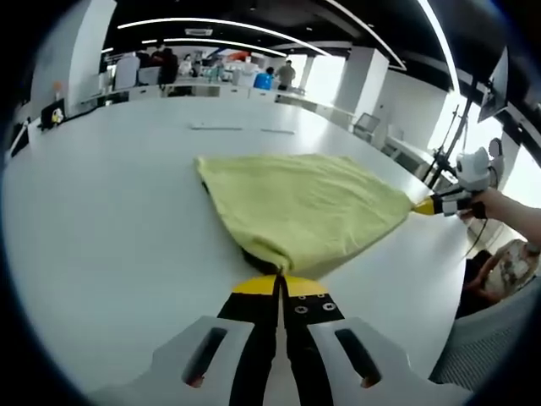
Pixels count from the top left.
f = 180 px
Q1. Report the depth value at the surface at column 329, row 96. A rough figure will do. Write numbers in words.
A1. Four hundred fifty-eight centimetres.

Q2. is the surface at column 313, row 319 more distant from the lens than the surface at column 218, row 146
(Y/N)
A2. N.

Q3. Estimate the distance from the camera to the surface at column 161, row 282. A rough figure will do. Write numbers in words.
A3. Ten centimetres.

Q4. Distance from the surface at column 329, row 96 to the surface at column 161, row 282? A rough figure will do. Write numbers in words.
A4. Five hundred seventy centimetres.

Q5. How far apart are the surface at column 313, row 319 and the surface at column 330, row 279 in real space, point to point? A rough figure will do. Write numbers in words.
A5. Nine centimetres.

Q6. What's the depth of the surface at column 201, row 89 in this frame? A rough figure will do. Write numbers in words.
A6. Three hundred sixty-four centimetres.

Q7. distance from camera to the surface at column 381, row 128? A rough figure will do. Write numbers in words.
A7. Four hundred seven centimetres.

